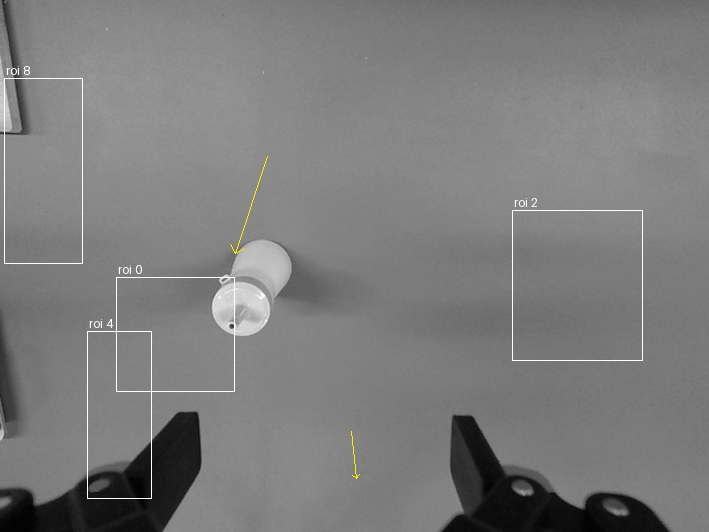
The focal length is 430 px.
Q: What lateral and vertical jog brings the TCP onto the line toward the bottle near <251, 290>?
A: 82 mm left and 13 mm up, then it's aligned.
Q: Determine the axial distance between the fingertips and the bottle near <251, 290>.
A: About 228 mm.
